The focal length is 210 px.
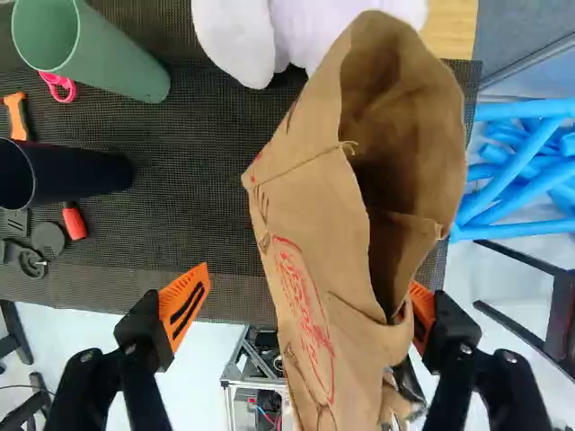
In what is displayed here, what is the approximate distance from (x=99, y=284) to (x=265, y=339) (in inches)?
21.06

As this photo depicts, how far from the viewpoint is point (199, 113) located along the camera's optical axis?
36.5 centimetres

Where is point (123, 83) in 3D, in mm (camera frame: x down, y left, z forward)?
(-187, 231, 278)

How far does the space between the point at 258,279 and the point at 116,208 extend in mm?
315

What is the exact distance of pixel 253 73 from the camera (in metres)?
0.26

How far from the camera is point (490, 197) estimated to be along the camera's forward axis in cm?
83.1

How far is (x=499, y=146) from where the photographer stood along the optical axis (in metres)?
0.86

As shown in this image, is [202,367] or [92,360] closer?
[92,360]

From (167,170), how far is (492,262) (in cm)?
140.6

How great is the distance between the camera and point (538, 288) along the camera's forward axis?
105.7 cm

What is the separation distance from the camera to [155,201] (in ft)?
1.34

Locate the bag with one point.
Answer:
(310, 216)

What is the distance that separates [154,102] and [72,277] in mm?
429

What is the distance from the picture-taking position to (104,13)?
333 millimetres

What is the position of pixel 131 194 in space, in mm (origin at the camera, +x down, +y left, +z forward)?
(-57, 319, 409)

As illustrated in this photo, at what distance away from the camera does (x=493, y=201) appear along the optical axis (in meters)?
0.89

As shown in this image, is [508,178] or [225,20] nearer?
[225,20]

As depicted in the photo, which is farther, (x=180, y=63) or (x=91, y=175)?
(x=180, y=63)
